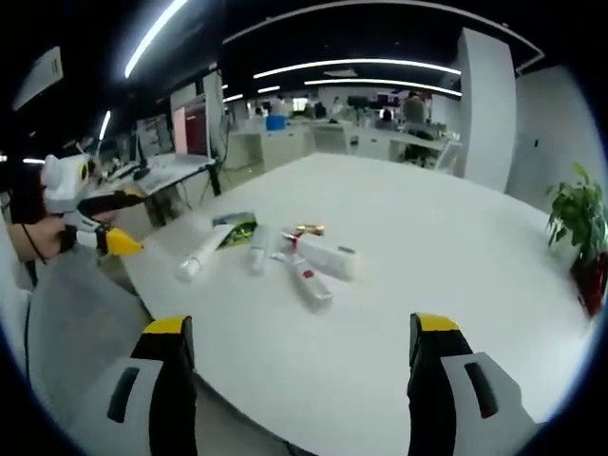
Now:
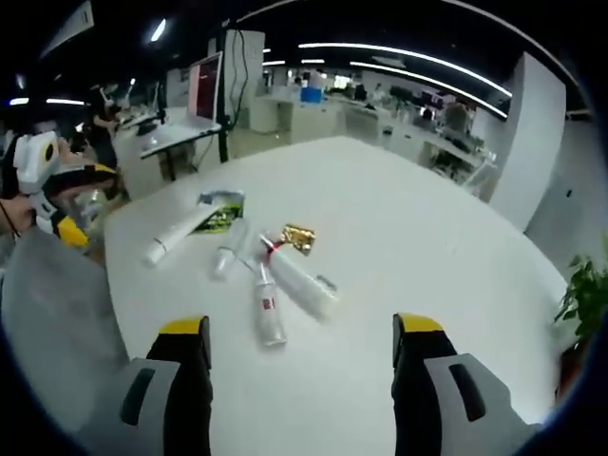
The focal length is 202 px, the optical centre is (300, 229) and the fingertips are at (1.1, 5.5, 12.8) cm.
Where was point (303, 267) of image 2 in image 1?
[324, 245]
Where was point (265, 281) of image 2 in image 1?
[298, 261]
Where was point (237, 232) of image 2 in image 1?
[262, 234]
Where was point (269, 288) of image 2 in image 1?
[303, 264]
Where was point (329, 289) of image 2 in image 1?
[350, 253]
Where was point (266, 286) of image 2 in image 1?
[300, 264]
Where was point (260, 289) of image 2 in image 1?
[297, 267]
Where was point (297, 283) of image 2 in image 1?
[323, 258]
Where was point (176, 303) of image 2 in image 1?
[223, 301]
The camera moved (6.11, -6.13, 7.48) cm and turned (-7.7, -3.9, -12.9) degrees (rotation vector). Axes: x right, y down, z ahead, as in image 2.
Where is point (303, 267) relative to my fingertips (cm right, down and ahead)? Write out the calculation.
Same point in image 1: (324, 245)
Lens distortion: small
Corrected for the turn = (324, 245) rotated by (7.7, 3.9, 12.9) degrees = (337, 225)
Disparity in y = 225 − 267 = -42 px
Pixels from centre = 225 − 229 = -4 px
Depth = (focal length × move down − pixels from centre × move ahead) ÷ disparity = (202 × (-6.13) − (-4) × 7.48) ÷ (-42) = (-1238.26 − (-29.92)) ÷ (-42) = -1208.34 ÷ (-42) = 28.8 cm
Right of the camera ≈ 0.4 cm
Down from the camera ≈ 5.6 cm
From the fingertips = (right, down, depth) − fingertips = (0.4, 5.6, 28.8) − (1.1, 5.5, 12.8) = (-0.7, 0.1, 16.0) cm
Would closing now pinch that exact spot? no
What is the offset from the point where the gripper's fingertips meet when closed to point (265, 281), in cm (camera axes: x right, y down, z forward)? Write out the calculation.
Same point in image 1: (298, 261)
Lens distortion: small
Corrected for the turn = (298, 261) rotated by (7.7, 3.9, 12.9) degrees = (308, 234)
Disparity in y = 234 − 281 = -47 px
Pixels from centre = 234 − 229 = 5 px
Depth = (focal length × move down − pixels from centre × move ahead) ÷ disparity = (202 × (-6.13) − 5 × 7.48) ÷ (-47) = (-1238.26 − 37.4) ÷ (-47) = -1275.66 ÷ (-47) = 27.1 cm
Right of the camera ≈ -4.9 cm
Down from the camera ≈ 7.3 cm
From the fingertips = (right, down, depth) − fingertips = (-4.9, 7.3, 27.1) − (1.1, 5.5, 12.8) = (-6.0, 1.8, 14.3) cm
Would closing now pinch that exact spot? no
